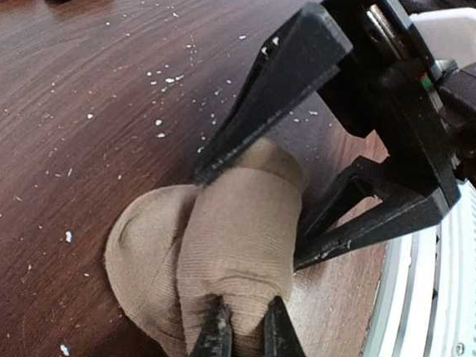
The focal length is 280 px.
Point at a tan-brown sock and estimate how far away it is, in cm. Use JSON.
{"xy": [238, 242], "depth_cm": 8.8}
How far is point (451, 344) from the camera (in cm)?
13.1
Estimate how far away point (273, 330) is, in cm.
6.8
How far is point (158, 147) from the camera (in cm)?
14.9
